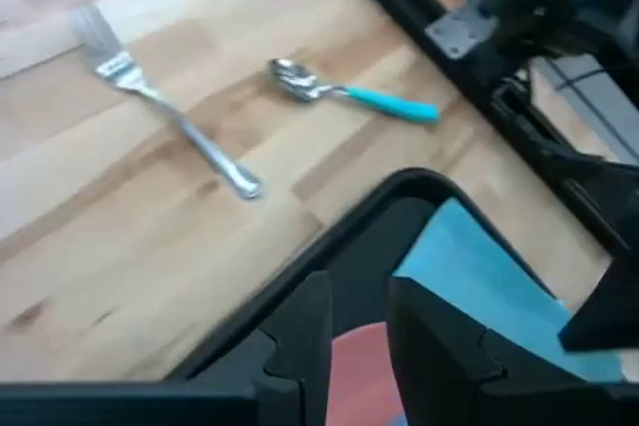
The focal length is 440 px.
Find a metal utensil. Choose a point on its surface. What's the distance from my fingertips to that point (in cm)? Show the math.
Where the fingertips would meet: at (360, 290), depth ≈ 11.0 cm
Metal utensil: at (113, 61), depth ≈ 34.3 cm
Ahead = object depth - fingertip depth = 34.3 - 11.0 = 23.3 cm
Right of the fingertips ≈ -17.3 cm
Down from the fingertips ≈ -13.9 cm
Straight-line distance = √(ahead² + right² + down²) = √(23.3² + (-17.3)² + (-13.9)²) = 32.2 cm
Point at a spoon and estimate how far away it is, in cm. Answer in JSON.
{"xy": [299, 82], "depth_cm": 40.3}
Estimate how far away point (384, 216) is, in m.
0.40
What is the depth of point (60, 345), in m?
0.26
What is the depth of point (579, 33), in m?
0.41
